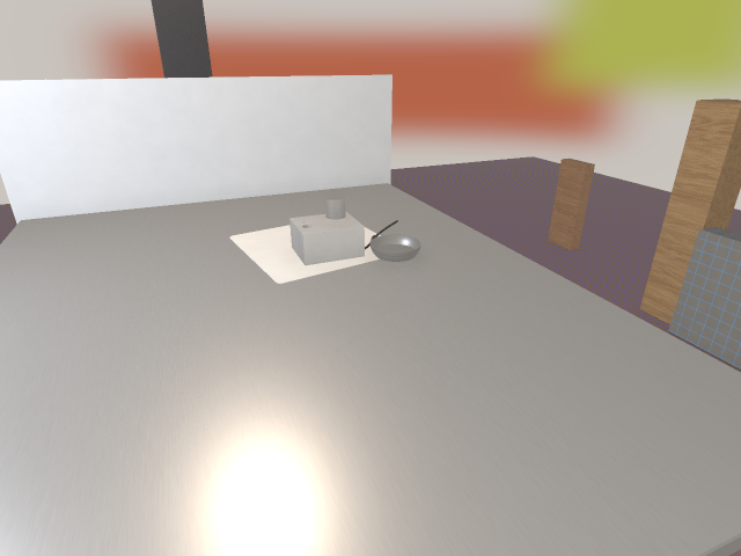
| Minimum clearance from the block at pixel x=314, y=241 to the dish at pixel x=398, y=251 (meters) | 0.015 |
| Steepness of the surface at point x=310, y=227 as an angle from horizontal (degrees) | 1 |
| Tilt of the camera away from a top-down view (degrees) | 65 |
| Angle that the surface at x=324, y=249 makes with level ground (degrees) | 90 |
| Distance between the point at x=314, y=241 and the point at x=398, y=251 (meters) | 0.206 |
